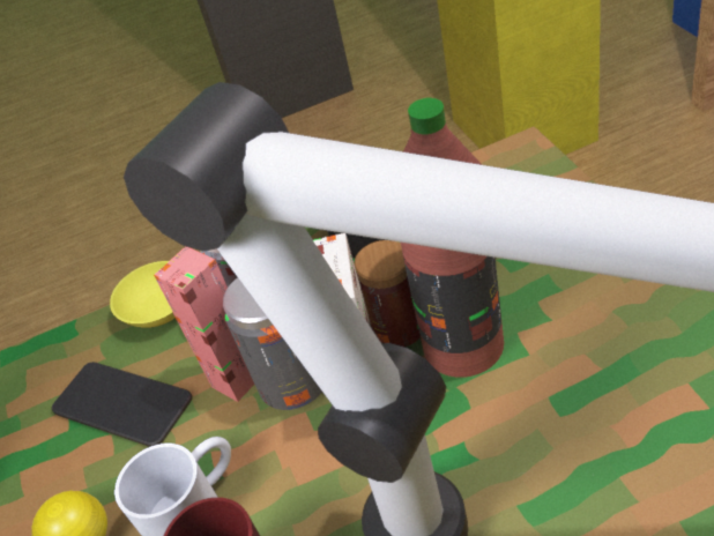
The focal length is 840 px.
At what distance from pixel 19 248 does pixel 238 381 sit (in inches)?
75.42

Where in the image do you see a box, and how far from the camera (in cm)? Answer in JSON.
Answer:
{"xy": [205, 319], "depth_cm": 83.1}

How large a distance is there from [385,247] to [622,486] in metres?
0.33

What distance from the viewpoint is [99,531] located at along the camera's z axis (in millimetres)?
796

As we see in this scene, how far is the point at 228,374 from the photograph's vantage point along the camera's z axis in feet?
2.91

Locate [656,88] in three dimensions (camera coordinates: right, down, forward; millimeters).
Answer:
(927, -556, 2558)

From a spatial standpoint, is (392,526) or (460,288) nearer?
(392,526)

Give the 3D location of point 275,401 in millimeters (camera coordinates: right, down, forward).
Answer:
(-85, 139, 882)

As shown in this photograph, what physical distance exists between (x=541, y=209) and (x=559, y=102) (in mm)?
1888

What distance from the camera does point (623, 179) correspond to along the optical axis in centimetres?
229.7

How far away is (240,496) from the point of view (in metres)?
0.83

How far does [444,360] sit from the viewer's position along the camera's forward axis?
87.1cm

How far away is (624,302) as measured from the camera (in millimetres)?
910

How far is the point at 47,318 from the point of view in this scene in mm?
2346

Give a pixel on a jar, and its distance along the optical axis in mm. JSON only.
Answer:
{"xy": [387, 292], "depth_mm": 858}

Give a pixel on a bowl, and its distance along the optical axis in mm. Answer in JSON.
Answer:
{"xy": [141, 298], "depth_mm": 1054}

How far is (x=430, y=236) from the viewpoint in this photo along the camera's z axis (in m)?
0.51

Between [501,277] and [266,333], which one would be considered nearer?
[266,333]

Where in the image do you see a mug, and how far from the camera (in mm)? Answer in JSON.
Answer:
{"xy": [165, 485], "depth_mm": 839}

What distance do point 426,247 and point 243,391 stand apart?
0.29 metres
